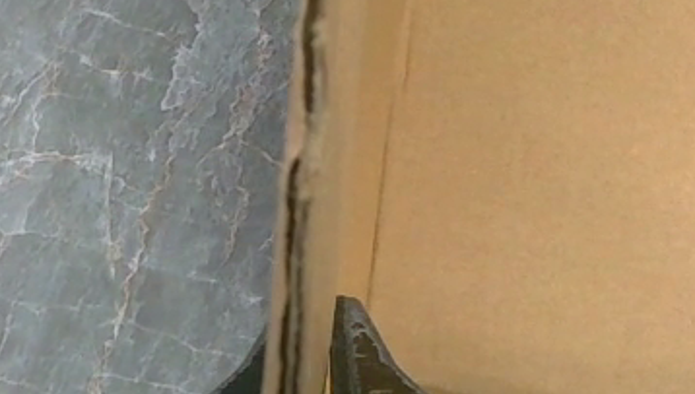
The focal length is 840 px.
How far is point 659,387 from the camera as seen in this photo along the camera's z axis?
22.8cm

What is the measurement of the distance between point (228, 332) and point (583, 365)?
0.326 ft

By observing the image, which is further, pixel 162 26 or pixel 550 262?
pixel 162 26

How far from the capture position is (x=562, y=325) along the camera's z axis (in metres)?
0.230

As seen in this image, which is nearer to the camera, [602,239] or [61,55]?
[602,239]

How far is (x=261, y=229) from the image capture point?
242mm

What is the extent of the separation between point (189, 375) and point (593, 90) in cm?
14.0

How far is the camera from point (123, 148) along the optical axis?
0.248 m

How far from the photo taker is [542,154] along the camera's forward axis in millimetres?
235

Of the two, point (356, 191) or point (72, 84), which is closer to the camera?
point (356, 191)

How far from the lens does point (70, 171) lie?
24.9cm

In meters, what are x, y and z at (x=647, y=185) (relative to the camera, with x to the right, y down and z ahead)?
(0.083, -0.003, 0.234)

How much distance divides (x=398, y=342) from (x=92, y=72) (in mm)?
121

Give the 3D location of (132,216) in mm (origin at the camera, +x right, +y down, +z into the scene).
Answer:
(-63, 6, 246)

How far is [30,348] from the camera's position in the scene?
0.243 meters

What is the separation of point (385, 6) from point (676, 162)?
0.302 feet

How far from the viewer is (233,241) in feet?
0.796

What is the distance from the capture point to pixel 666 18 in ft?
0.783

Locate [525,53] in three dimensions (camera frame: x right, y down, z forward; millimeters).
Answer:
(50, -41, 239)

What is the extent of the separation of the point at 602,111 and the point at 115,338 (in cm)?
15.3
